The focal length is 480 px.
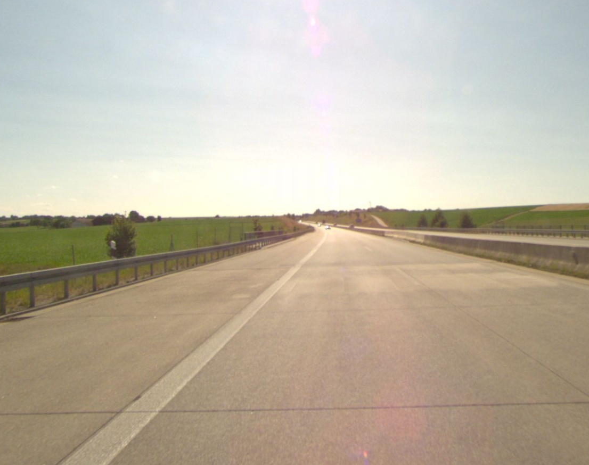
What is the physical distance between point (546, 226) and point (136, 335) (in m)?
47.6

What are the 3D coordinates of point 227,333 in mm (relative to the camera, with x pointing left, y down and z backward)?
(1028, 1622, -7891)

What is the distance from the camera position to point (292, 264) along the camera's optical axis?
21.8 meters

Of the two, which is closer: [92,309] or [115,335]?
[115,335]

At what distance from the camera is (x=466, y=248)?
25.0m

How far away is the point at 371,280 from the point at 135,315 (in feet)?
22.8

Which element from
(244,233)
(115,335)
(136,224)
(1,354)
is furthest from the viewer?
(244,233)

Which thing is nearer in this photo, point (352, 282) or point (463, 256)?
point (352, 282)

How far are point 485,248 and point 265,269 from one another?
1026 cm

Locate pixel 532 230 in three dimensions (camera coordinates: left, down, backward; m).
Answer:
(-25.83, -0.27, -50.15)

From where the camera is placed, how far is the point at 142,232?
96.7 ft

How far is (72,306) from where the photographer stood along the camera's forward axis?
1198cm

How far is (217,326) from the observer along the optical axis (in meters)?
8.59

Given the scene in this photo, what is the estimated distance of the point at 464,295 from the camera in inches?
413

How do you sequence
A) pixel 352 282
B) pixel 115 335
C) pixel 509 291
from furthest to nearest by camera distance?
1. pixel 352 282
2. pixel 509 291
3. pixel 115 335

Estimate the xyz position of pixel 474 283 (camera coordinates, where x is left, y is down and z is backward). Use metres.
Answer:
(-4.78, 1.35, -12.40)

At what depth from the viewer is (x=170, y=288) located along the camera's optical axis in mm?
14514

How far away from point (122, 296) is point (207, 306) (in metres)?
3.56

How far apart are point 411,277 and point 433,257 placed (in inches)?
365

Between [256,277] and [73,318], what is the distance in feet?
23.6

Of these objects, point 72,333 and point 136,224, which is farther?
point 136,224

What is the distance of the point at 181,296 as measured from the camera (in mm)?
12690

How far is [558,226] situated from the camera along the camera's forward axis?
46.6 meters
